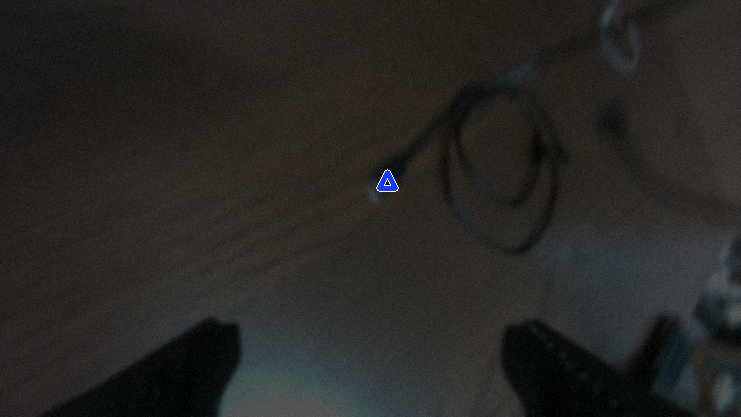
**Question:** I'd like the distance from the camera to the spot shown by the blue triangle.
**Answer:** 33.5cm.

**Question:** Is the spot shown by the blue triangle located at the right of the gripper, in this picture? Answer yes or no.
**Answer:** Yes.

